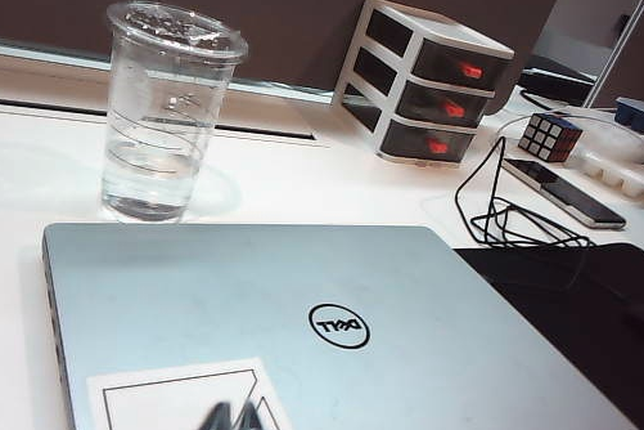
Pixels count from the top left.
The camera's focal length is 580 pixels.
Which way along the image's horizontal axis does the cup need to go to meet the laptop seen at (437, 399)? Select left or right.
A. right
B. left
A
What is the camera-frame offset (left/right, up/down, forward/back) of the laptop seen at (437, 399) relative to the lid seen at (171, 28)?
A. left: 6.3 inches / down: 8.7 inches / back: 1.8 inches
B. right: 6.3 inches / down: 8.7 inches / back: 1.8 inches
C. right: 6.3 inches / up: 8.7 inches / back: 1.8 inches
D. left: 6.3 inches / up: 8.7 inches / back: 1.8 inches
B
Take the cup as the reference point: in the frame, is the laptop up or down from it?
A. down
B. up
A
